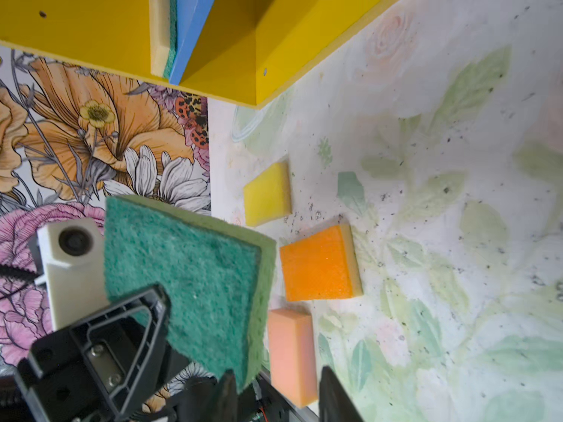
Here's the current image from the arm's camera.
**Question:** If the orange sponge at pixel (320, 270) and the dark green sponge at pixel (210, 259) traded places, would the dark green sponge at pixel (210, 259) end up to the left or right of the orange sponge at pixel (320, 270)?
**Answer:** Right

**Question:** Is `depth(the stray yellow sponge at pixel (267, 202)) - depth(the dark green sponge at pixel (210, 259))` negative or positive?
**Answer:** Positive

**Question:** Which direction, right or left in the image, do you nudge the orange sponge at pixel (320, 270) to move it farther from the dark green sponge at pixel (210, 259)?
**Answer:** Right

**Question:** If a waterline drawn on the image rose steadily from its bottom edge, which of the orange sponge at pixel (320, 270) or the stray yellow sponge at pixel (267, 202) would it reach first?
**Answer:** The orange sponge

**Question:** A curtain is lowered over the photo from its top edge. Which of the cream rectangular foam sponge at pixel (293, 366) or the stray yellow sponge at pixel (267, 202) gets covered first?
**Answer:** The stray yellow sponge

